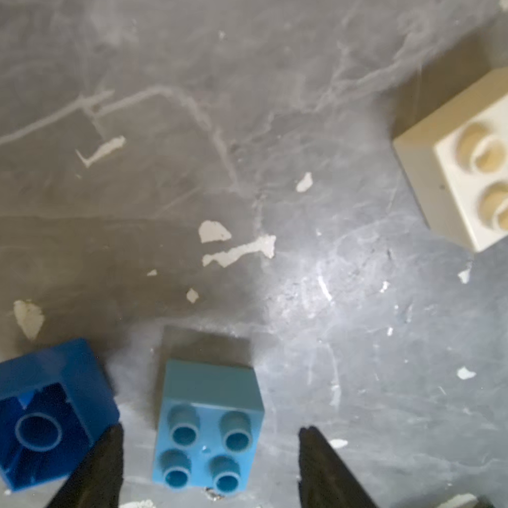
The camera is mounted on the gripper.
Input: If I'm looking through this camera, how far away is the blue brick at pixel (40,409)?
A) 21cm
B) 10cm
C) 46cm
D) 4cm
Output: B
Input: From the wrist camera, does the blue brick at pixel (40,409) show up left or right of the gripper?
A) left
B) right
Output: A
